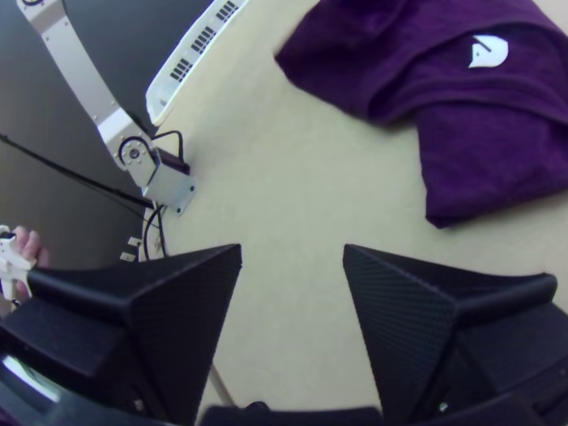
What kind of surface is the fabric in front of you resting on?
A plain beige tabletop

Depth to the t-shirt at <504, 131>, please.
approx. 13.3 cm

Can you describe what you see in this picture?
A pair of black gripper fingers is open above a pale surface with a crumpled purple cloth bearing a small white logo, while a white slotted object, part of a white robot arm and some cables are at the left.

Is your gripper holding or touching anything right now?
No, the gripper is open and there is nothing between its fingers.

